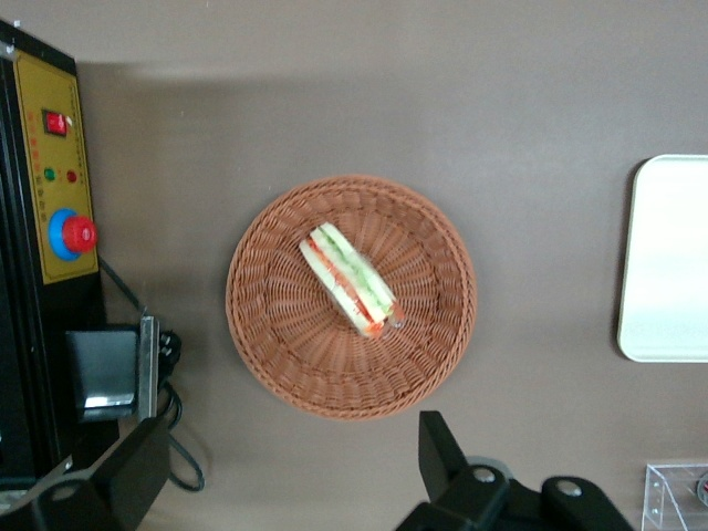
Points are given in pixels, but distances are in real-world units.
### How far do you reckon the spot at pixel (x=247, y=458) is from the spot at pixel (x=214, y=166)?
39.5 centimeters.

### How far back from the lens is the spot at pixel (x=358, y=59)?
51.5 centimeters.

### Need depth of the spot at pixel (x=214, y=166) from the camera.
53.3 centimeters.

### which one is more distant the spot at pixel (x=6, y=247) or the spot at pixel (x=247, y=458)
The spot at pixel (x=247, y=458).

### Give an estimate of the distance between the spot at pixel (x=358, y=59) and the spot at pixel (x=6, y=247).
42.2 centimeters.

